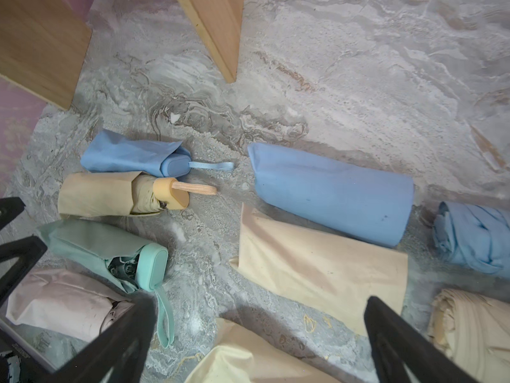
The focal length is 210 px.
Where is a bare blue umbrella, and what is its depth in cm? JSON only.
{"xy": [495, 241], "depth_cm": 16.4}
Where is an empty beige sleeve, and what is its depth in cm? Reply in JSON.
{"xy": [323, 265], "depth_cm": 20.7}
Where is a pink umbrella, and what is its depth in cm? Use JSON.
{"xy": [58, 302], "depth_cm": 27.4}
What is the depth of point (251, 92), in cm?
32.5
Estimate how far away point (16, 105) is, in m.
0.500
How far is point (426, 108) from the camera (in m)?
0.245
